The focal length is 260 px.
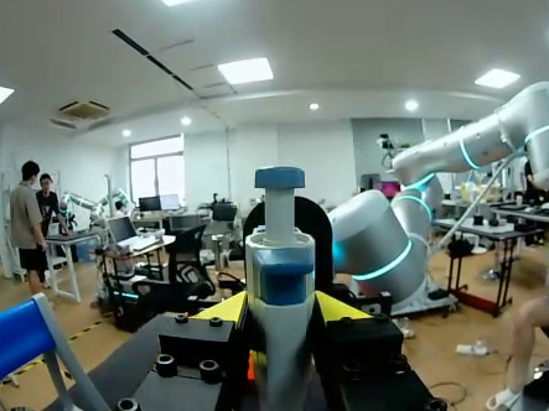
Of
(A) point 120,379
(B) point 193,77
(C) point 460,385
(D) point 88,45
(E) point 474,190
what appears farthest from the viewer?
(E) point 474,190

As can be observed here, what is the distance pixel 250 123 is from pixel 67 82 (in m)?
3.716

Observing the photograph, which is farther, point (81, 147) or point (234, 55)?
point (81, 147)

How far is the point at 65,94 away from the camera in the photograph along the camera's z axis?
95.33 inches

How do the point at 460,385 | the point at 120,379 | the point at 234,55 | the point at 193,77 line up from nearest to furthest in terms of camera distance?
the point at 120,379 < the point at 460,385 < the point at 234,55 < the point at 193,77

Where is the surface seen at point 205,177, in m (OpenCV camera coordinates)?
(-1.467, -0.582, 5.418)

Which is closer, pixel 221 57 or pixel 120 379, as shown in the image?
pixel 120 379

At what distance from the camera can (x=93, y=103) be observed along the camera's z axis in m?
2.995

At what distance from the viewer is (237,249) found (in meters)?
2.784

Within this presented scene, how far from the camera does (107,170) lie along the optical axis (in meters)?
5.256

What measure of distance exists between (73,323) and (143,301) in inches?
47.69

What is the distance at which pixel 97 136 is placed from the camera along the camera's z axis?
4494 millimetres

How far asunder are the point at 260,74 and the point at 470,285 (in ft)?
11.685

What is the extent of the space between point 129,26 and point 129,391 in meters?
2.459

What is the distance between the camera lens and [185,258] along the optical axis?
1.675 meters

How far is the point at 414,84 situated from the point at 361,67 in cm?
113.2

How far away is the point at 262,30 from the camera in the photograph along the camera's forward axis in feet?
6.849

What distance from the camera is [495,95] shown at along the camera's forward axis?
327.9 cm

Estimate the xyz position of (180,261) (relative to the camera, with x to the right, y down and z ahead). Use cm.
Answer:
(-62.7, 38.0, 165.3)

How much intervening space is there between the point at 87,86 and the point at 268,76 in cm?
237.6

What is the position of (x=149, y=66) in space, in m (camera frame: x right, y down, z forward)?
(-1.423, -1.557, 2.422)

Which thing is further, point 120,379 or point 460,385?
point 460,385

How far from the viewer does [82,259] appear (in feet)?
13.259
